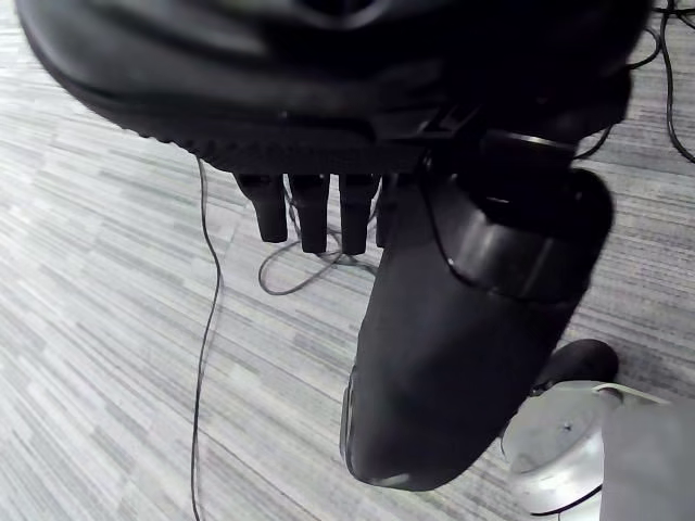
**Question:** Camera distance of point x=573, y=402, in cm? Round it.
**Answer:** Point x=573, y=402 sits about 25 centimetres away.

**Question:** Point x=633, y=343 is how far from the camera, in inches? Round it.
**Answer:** Roughly 19 inches.

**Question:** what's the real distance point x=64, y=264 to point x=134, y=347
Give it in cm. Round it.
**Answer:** Straight line: 46 centimetres.

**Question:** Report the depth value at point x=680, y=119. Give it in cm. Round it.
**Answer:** About 53 centimetres from the camera.

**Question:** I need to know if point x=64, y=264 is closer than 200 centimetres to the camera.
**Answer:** yes

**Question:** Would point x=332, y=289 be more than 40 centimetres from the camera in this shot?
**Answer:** yes

